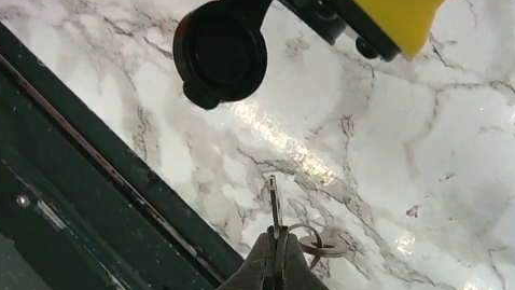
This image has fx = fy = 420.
How wide must the gripper open to fit around the black round cap near (219, 49)?
1: 5mm 2: 2mm 3: 10mm 4: 20mm

4

